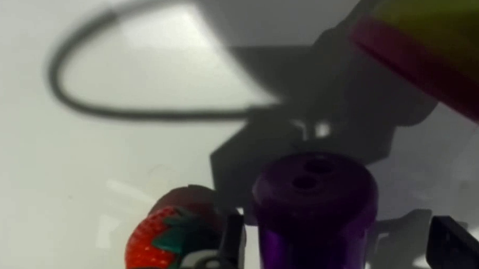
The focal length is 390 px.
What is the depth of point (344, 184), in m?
0.132
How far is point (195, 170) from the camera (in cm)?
16.9
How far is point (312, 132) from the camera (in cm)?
15.5
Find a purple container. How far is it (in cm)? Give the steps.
Position in the image: (314, 190)
Edges: (259, 234), (365, 234)
Apparent size = 365 − 259 = 106 px
True size ≈ 3.7 cm
Depth = focal length × true size ÷ apparent size = 390 × 3.7 ÷ 106 = 13.6 cm
